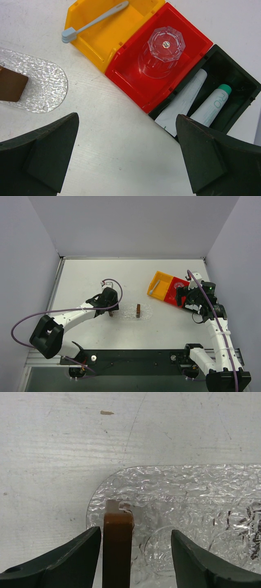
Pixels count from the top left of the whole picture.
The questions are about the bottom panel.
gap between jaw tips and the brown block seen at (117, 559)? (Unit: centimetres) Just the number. 2.9
